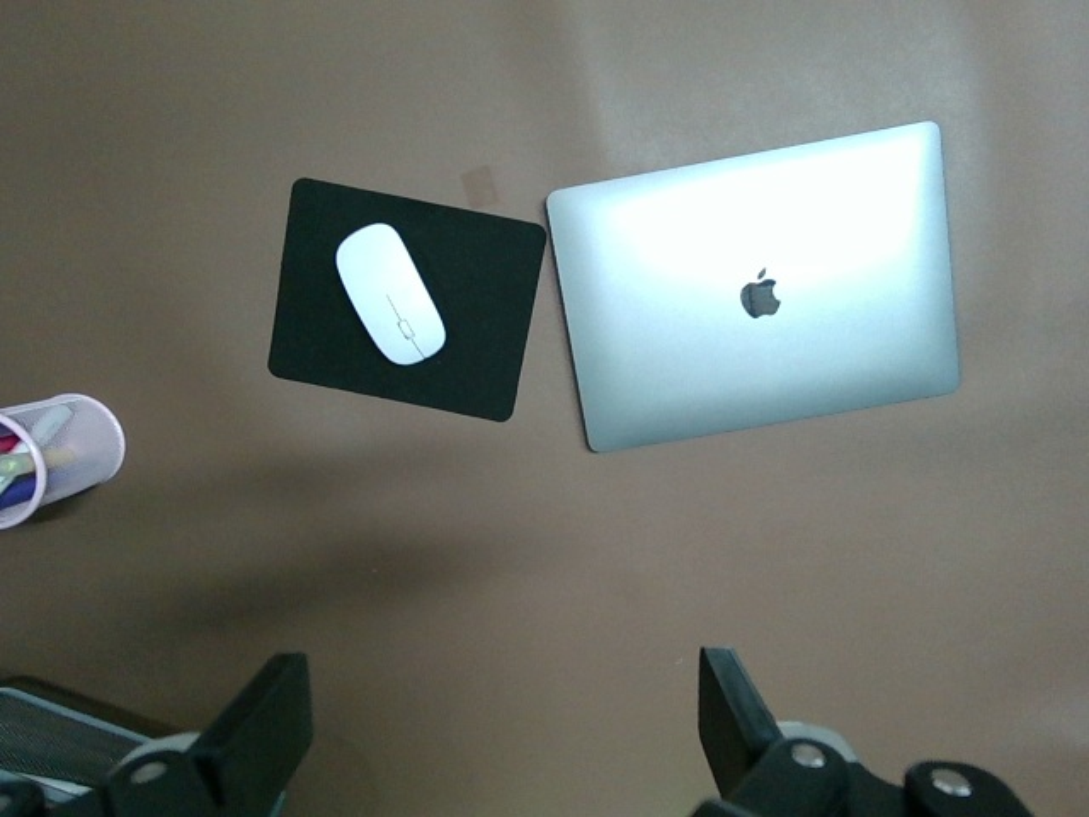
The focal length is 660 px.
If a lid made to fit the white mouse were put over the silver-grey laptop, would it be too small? yes
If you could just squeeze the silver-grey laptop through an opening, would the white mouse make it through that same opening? yes
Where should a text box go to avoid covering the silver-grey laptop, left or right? left
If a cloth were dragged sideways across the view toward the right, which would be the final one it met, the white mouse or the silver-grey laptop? the silver-grey laptop
